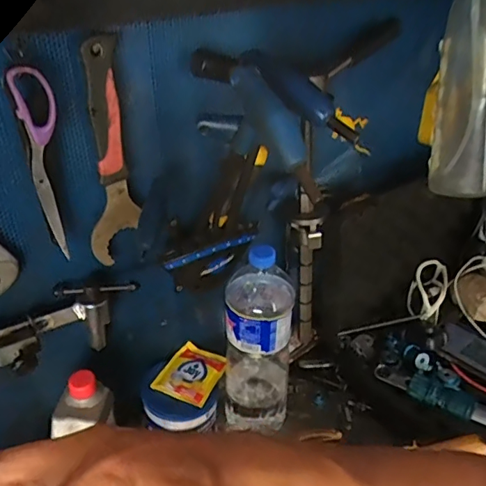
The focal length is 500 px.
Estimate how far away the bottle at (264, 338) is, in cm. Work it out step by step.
Edge pixels: (264, 244), (249, 430)
Real size across the view ≈ 25.2 cm
Size in the image = √((264 − 249)² + (430 − 244)²) = 187 px
Distance = focal length × real size ÷ size in the image = 500 × 25.2 ÷ 187 = 67.4 cm
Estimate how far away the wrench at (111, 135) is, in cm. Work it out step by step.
Edge pixels: (100, 34), (114, 264)
Real size across the view ≈ 24.1 cm
Size in the image = √((114 − 100)² + (264 − 34)²) = 230 px
Distance = focal length × real size ÷ size in the image = 500 × 24.1 ÷ 230 = 52.4 cm
